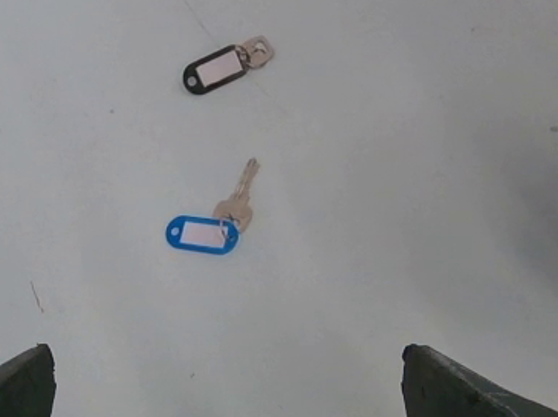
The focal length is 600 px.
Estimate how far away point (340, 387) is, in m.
0.330
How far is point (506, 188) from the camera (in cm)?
34.3
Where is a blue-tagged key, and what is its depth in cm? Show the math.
Location: (188, 231)
Edge pixels: (166, 230), (238, 239)
Size in the image = √((238 - 166)² + (239 - 230)²) = 73 px
True size ≈ 4.8 cm
Depth = focal length × true size / size in the image = 600 × 4.8 / 73 = 39.5 cm
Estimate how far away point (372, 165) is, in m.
0.368
